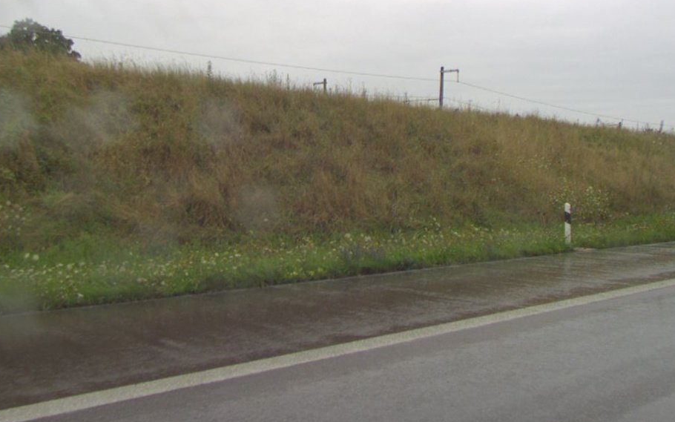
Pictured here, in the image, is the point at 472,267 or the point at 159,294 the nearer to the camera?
the point at 159,294

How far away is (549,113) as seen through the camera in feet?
116

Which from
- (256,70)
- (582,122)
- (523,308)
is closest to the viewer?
(523,308)

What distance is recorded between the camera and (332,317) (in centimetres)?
1946

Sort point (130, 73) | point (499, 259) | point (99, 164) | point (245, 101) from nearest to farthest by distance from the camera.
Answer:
point (99, 164), point (499, 259), point (130, 73), point (245, 101)

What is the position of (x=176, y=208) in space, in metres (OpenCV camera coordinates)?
(-3.22, -0.04, 14.47)

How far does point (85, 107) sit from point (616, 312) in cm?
1149

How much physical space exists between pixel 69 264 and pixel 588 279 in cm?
805

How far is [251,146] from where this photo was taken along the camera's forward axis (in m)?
18.4

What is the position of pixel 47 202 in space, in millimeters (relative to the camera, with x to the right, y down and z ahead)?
(-5144, -138, 12613)

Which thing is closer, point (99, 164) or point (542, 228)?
point (99, 164)

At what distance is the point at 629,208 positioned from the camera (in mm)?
28419

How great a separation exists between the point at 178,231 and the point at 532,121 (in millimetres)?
21556

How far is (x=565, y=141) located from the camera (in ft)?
106

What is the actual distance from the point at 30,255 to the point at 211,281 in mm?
3103

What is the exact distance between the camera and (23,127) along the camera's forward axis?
13.8 m

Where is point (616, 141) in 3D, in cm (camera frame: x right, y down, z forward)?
(1274, -315, 3560)

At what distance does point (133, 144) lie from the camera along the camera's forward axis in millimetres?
15480

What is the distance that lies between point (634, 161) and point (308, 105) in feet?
59.0

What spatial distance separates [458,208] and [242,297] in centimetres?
1116

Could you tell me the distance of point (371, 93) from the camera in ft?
84.0

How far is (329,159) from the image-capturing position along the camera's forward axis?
1938 centimetres

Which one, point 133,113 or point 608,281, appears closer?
point 608,281
